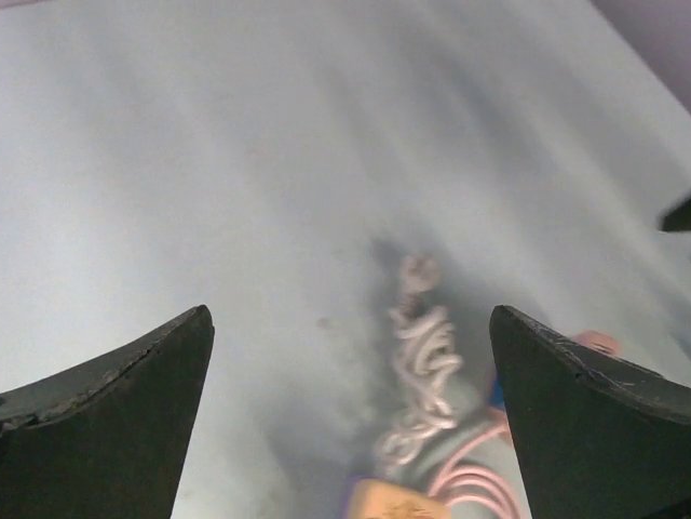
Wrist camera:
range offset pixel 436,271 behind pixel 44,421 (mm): 350
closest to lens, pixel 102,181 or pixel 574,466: pixel 574,466
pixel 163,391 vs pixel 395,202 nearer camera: pixel 163,391
